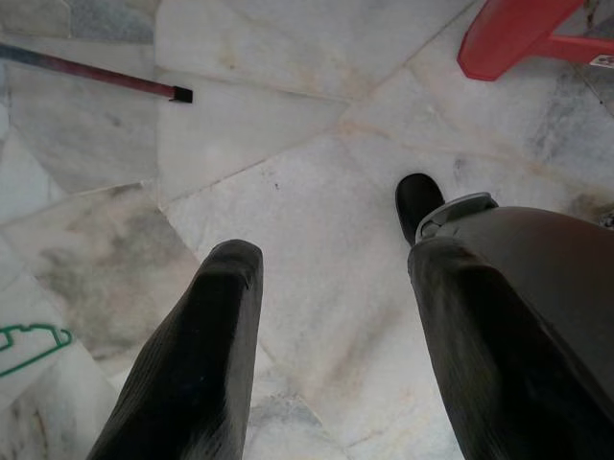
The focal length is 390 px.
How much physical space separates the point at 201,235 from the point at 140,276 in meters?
0.145

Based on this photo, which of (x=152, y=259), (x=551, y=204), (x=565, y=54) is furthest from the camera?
(x=152, y=259)

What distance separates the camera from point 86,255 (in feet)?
2.360

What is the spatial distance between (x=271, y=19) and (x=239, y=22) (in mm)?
53

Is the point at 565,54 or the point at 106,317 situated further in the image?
the point at 106,317

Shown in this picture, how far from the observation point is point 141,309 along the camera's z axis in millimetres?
709

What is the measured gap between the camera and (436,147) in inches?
23.40

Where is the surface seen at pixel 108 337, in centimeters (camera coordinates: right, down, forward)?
(-38.0, 20.3, 73.0)

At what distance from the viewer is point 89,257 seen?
0.719m

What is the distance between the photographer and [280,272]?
2.152 ft

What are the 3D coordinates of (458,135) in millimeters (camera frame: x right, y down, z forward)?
(222, -142, 588)

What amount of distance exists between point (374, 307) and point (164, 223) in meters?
0.387

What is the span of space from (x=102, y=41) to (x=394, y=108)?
50.9 cm

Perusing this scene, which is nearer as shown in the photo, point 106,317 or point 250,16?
point 250,16

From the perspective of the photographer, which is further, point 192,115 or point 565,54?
point 192,115

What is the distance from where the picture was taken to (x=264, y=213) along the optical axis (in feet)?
2.128

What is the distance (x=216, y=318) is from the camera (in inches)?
2.52

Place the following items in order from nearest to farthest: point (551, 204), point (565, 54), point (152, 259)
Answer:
point (565, 54)
point (551, 204)
point (152, 259)

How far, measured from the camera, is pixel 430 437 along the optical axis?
644 millimetres

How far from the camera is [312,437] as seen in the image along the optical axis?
2.224 ft

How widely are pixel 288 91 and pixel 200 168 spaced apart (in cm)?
19.4

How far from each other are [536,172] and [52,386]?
3.151 feet

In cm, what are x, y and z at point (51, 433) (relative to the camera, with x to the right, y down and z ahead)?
(-52.8, 41.5, 78.9)
